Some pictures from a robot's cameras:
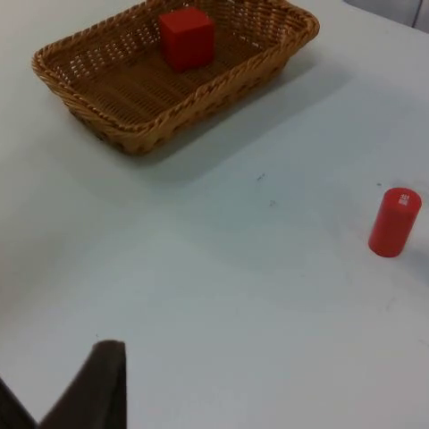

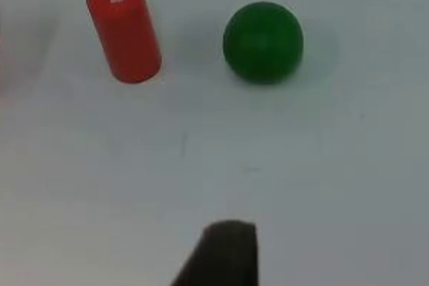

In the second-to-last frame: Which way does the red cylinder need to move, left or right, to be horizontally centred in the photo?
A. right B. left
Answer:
B
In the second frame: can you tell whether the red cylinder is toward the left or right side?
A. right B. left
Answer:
B
